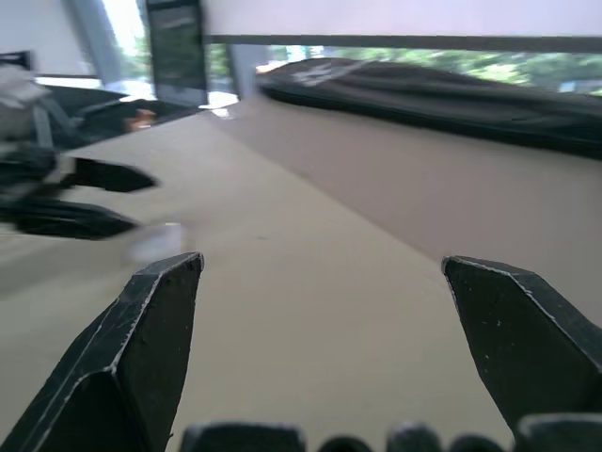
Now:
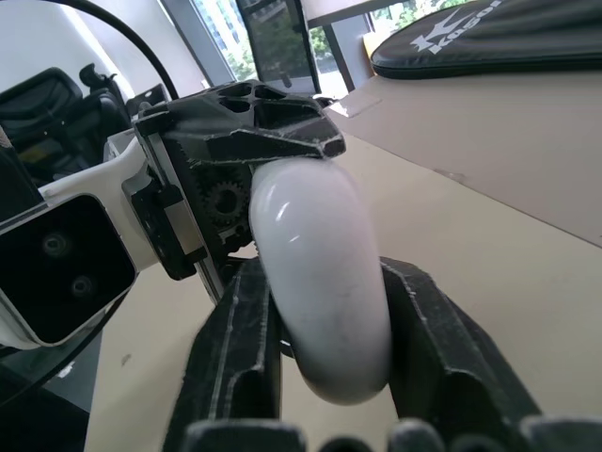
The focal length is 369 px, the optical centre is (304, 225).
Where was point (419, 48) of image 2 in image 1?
[299, 79]
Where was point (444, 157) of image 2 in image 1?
[299, 161]
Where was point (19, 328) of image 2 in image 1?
out of view
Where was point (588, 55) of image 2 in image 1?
[405, 109]
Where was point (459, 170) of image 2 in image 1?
[307, 171]
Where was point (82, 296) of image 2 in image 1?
out of view
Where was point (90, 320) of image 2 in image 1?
out of view
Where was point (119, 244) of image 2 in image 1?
out of view
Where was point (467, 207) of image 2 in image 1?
[306, 196]
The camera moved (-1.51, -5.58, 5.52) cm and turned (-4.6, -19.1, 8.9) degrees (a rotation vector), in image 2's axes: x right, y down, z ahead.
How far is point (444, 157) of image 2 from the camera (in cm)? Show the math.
In image 1: (299, 161)
Lens distortion: small
Corrected for the turn = (299, 161) rotated by (4.6, 19.1, -8.9) degrees = (414, 118)
Parallax in y = 118 - 157 = -39 px
Pixels from centre = 118 - 225 = -107 px
Depth = (focal length * move down - pixels from centre * move ahead) / parallax = (369 * (-5.58) - (-107) * 5.52) / (-39) = (-2059.02 - (-590.64)) / (-39) = -1468.38 / (-39) = 37.7 cm
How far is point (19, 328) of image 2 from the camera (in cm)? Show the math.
In image 1: out of view, so can't triangulate
Depth by eye ≈ 11.5 cm
